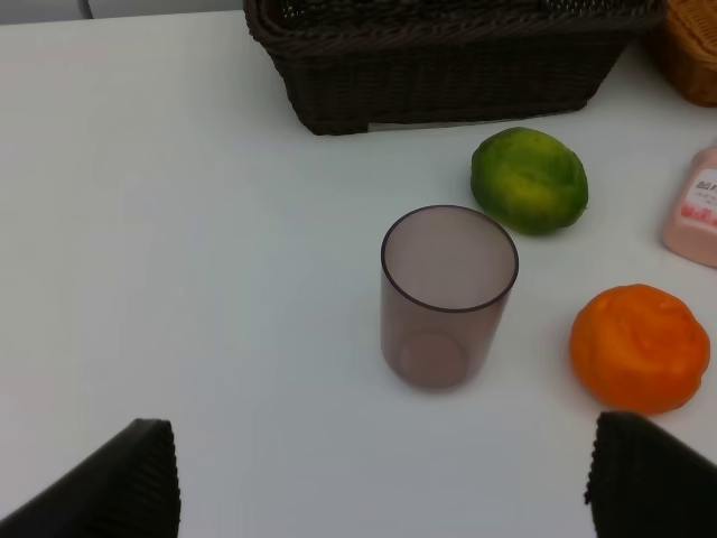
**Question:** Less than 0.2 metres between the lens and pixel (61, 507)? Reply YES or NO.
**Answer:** YES

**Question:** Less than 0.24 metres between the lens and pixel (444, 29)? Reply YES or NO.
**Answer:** NO

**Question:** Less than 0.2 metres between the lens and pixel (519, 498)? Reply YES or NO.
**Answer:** NO

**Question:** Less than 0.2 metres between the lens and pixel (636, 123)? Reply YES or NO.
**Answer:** NO

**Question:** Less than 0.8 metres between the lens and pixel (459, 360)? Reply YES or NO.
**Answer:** YES

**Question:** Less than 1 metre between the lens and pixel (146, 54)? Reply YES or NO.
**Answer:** YES

